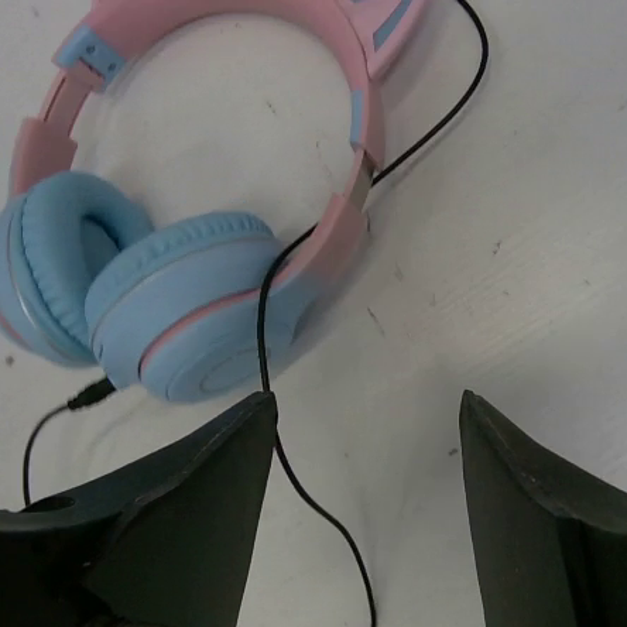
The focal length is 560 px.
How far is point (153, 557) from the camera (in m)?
0.074
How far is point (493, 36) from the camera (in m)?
0.243
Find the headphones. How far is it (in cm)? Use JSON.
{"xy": [76, 278], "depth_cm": 22.6}
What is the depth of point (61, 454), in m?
0.316
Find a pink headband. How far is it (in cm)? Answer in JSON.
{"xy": [366, 34], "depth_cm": 24.1}
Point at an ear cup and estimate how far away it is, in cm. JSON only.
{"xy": [206, 260], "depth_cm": 20.9}
